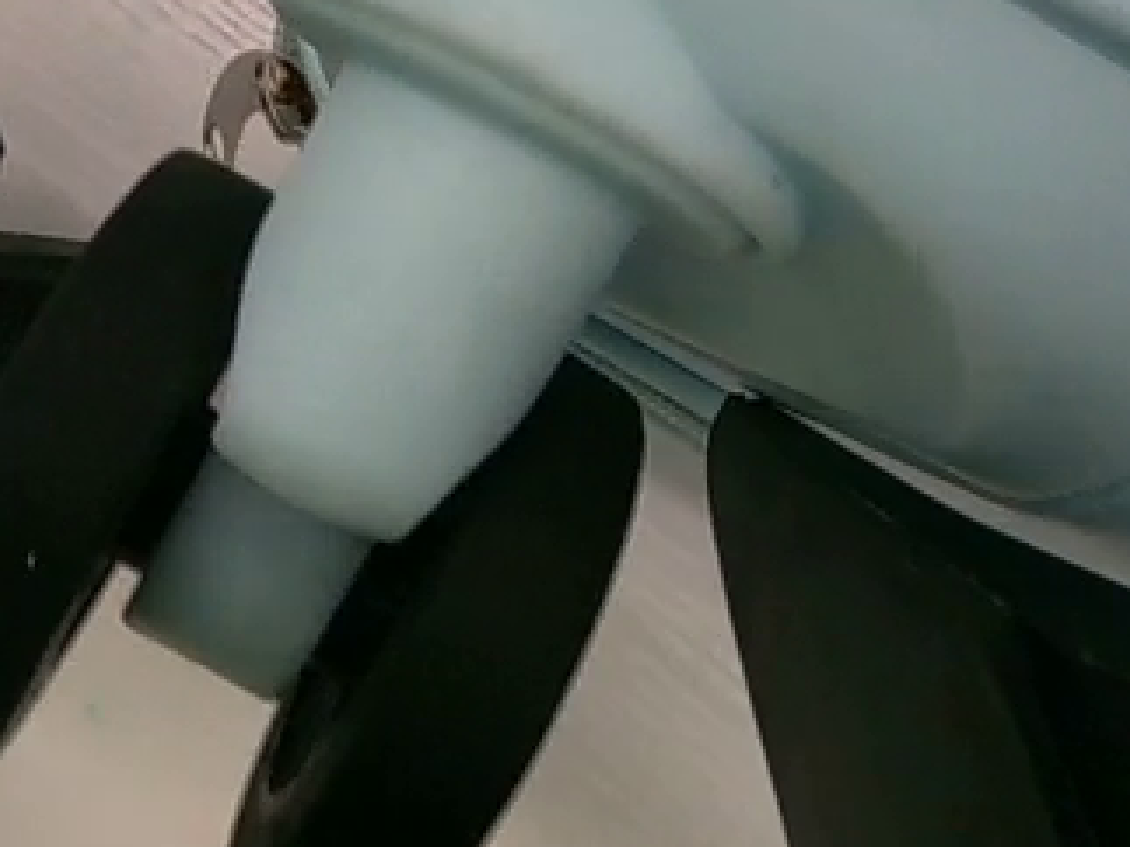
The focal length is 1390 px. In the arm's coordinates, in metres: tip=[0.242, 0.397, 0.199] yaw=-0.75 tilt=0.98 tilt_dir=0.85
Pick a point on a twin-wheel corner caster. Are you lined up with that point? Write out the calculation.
Twin-wheel corner caster: pixel (407, 733)
Spot straight below the gripper: (315, 430)
Offset right in the image ≈ 0.010 m
Offset up in the image ≈ -0.022 m
Image right, in the arm's axes = (cos(yaw), sin(yaw)) = (cos(-0.75), sin(-0.75)) = (0.732, -0.682)
Image up, in the arm's axes = (-sin(yaw), cos(yaw)) = (0.682, 0.732)
Move = offset right * image right + offset up * image up = 0.010 * (0.732, -0.682) + (-0.022) * (0.682, 0.732) = (-0.008, -0.023) m
New position = tip + move = (0.242, 0.397) + (-0.008, -0.023) = (0.234, 0.374) m
Length of the move = sqrt((-0.008)^2 + (-0.023)^2) = 0.024 m
Lined up (within 0.02 m)? 0.024 >= 0.02, so no
